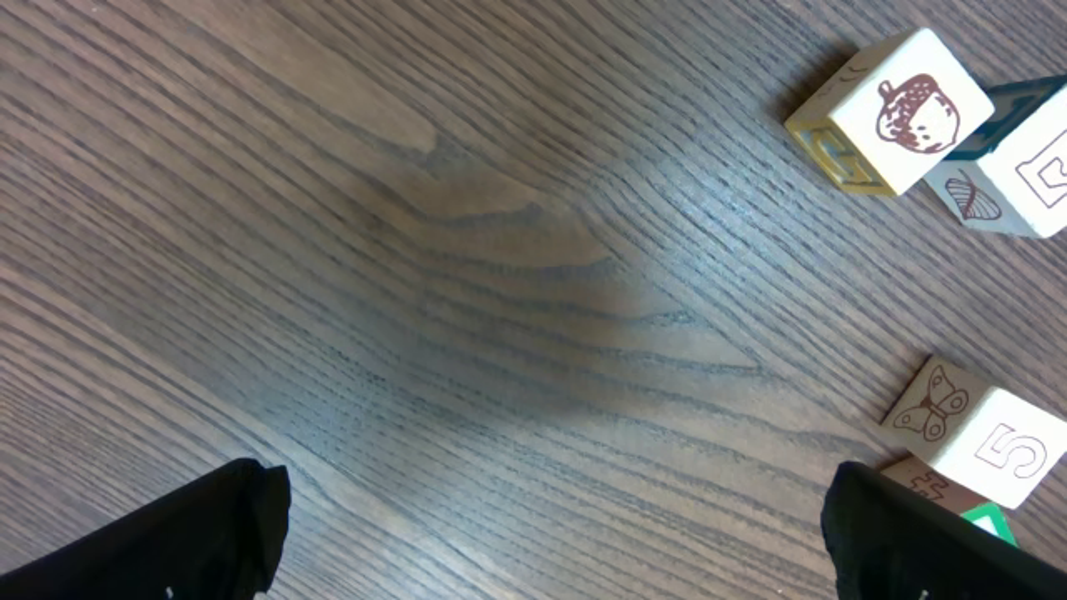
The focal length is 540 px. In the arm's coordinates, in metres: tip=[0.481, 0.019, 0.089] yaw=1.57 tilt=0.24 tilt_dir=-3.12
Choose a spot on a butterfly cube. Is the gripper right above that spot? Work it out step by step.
Butterfly cube: pixel (979, 434)
Where the gripper would land: (536, 342)
Offset right in the picture ~ 0.131 m
Offset up in the picture ~ -0.018 m
Picture right, in the arm's axes = (cos(yaw), sin(yaw)) = (cos(1.57), sin(1.57)) = (0.001, 1.000)
Picture up, in the arm's axes = (-sin(yaw), cos(yaw)) = (-1.000, 0.001)
Move = offset right * picture right + offset up * picture up = 0.131 * (0.001, 1.000) + (-0.018) * (-1.000, 0.001) = (0.018, 0.131) m
Goal = tip + move = (0.481, 0.019) + (0.018, 0.131) = (0.499, 0.150) m
Length of the move = sqrt(0.018**2 + 0.131**2) = 0.132 m
Lined up (within 0.02 m)? 0.132 >= 0.02, so no
